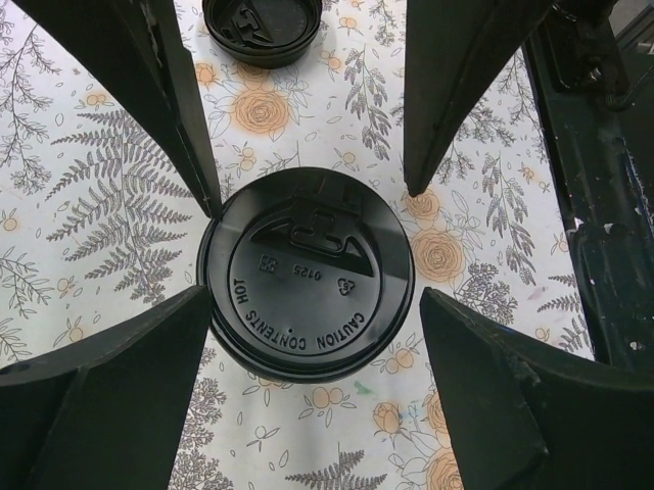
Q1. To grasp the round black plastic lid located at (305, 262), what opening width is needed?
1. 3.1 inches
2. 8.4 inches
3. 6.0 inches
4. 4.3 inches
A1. 1

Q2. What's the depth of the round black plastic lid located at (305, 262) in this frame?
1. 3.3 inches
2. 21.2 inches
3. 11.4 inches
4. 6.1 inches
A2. 4

